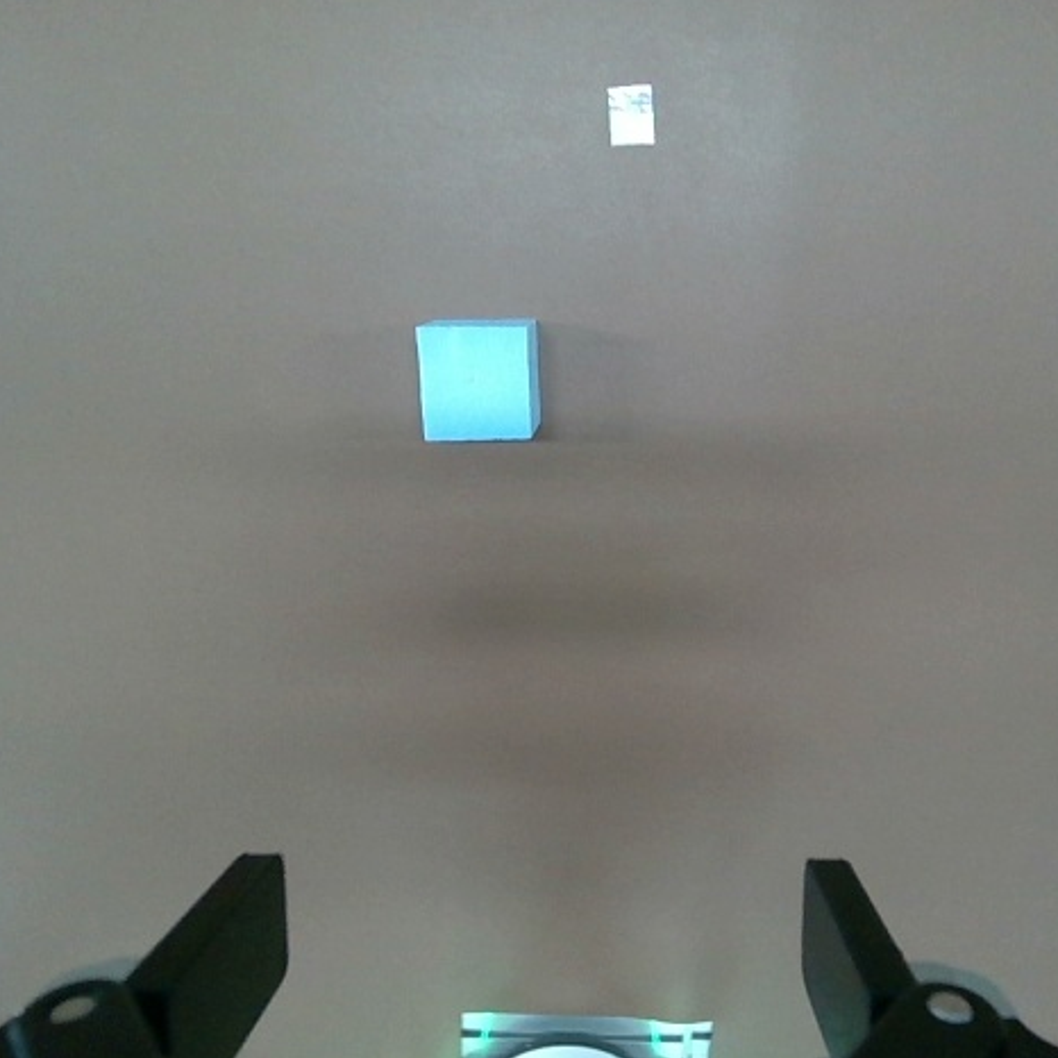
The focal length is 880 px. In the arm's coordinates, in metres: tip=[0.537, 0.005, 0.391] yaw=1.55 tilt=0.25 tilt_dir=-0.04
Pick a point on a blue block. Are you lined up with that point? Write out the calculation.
Blue block: at (477, 364)
Spot straight below the gripper: (588, 428)
Offset right in the picture ≈ -0.059 m
Offset up in the picture ≈ 0.048 m
Picture right, in the arm's axes = (cos(yaw), sin(yaw)) = (cos(1.55), sin(1.55)) = (0.021, 1.000)
Picture up, in the arm's axes = (-sin(yaw), cos(yaw)) = (-1.000, 0.021)
Move = offset right × picture right + offset up × picture up = -0.059 × (0.021, 1.000) + 0.048 × (-1.000, 0.021) = (-0.049, -0.058) m
Goal = tip + move = (0.537, 0.005) + (-0.049, -0.058) = (0.488, -0.053) m
Distance to move = √((-0.049)² + (-0.058)²) = 0.076 m
Lined up (within 0.02 m)? 0.076 ≥ 0.02, so no
